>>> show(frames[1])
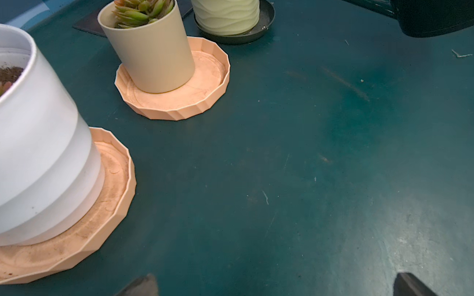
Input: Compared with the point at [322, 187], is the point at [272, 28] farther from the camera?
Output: Yes.
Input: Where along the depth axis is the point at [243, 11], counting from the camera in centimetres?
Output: Approximately 35.1 cm.
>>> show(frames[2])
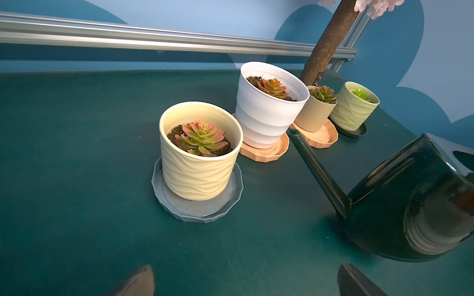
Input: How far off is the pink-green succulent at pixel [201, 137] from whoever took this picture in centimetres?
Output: The pink-green succulent at pixel [201, 137] sits about 25.6 cm away.
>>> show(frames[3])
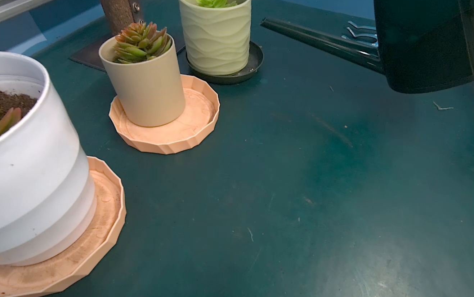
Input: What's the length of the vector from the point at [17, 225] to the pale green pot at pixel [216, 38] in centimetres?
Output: Around 29.6 cm.
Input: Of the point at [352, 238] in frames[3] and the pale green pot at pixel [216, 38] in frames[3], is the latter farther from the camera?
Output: Yes.
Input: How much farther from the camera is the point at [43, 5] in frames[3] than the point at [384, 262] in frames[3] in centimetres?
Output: My estimate is 19.2 cm.
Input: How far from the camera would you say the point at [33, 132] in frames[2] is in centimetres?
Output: 29.6 cm.
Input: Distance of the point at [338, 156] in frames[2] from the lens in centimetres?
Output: Its depth is about 44.5 cm.
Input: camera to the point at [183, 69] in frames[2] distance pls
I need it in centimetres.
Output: Depth: 50.8 cm.
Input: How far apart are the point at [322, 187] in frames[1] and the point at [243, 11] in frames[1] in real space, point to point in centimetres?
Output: Roughly 26.3 cm.
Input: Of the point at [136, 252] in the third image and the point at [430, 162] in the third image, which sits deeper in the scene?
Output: The point at [430, 162] in the third image, by depth.
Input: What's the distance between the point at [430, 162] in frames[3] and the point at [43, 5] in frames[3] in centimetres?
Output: I get 60.0 cm.
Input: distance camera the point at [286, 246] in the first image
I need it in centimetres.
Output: That's 21.3 cm.
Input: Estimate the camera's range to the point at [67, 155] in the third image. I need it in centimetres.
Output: I'd say 17.6 cm.
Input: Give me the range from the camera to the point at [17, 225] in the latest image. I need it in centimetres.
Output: It's 15.9 cm away.
